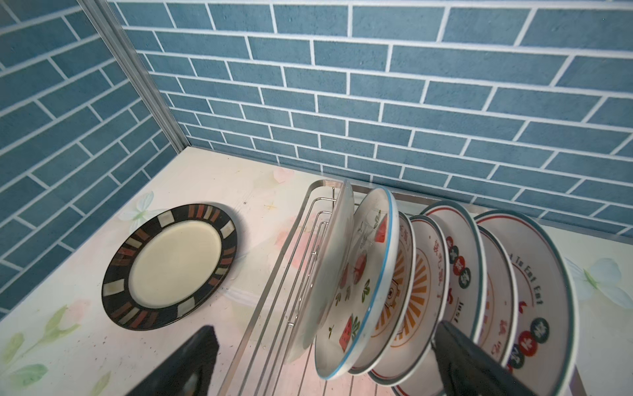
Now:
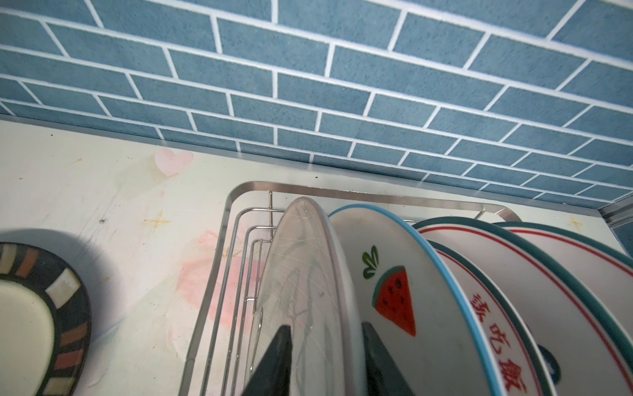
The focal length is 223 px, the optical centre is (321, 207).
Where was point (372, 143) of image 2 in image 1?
[418, 167]
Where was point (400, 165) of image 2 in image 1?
[446, 187]
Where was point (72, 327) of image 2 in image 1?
[228, 248]
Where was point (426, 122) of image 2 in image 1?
[461, 151]
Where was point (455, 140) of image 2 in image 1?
[493, 166]
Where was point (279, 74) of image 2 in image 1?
[349, 122]
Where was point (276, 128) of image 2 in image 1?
[346, 155]
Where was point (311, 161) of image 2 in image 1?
[371, 181]
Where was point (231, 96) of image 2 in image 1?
[320, 136]
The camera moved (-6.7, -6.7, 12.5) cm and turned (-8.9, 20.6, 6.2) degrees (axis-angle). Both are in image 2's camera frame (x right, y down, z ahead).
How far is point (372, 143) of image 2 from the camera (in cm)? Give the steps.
In image 1: (418, 167)
Lens distortion: small
Without the rotation = (418, 167) rotated by (8.9, -20.6, -6.2) degrees = (328, 129)
Parallax in x = 328 - 372 = -44 px
Pixels from centre = 328 - 321 = 7 px
Depth = (focal length * move right - pixels from centre * move ahead) / parallax = (223 * (-6.7) - 7 * 12.5) / (-44) = (-1494.1 - 87.5) / (-44) = -1581.6 / (-44) = 35.9 cm
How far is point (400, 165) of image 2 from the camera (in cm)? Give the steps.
In image 1: (446, 187)
Lens distortion: small
Without the rotation = (446, 187) rotated by (8.9, -20.6, -6.2) degrees = (353, 147)
Parallax in x = 353 - 400 = -47 px
Pixels from centre = 353 - 321 = 32 px
Depth = (focal length * move right - pixels from centre * move ahead) / parallax = (223 * (-6.7) - 32 * 12.5) / (-47) = (-1494.1 - 400) / (-47) = -1894.1 / (-47) = 40.3 cm
